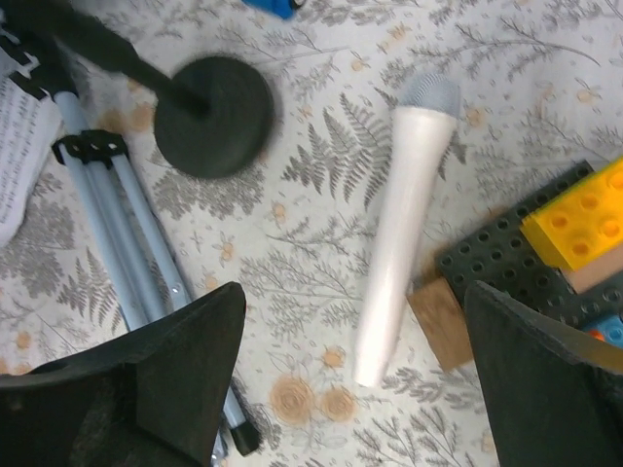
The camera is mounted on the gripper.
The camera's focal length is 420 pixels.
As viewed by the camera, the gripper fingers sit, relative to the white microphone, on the left.
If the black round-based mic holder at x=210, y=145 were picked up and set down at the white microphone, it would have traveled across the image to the right.
